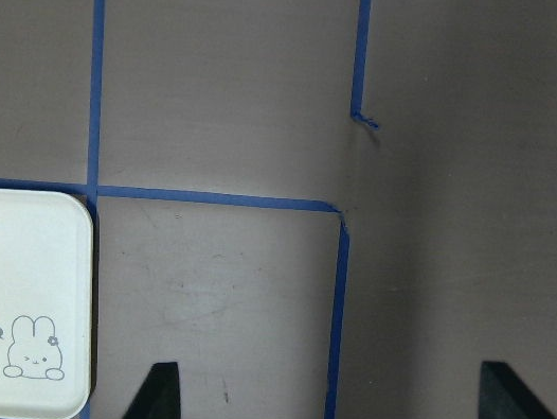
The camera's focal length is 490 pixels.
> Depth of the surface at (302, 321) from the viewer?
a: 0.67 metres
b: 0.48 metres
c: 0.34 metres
b
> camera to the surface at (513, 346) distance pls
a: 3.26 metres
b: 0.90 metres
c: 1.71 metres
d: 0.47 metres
d
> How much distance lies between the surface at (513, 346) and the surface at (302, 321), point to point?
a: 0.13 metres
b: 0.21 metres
b
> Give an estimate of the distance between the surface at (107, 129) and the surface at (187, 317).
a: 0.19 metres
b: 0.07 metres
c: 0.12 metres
a
